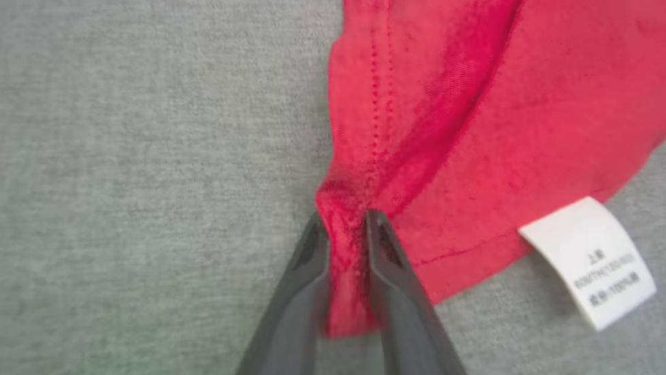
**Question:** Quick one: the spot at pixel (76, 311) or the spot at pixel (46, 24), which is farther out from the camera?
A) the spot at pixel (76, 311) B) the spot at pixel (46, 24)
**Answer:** B

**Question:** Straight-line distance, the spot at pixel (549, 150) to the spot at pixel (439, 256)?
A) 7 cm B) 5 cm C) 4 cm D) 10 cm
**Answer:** B

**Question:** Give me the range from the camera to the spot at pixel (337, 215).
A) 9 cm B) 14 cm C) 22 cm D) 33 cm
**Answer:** A

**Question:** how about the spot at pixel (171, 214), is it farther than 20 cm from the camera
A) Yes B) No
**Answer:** B

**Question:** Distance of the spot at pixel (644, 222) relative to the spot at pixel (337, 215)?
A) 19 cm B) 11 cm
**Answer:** B

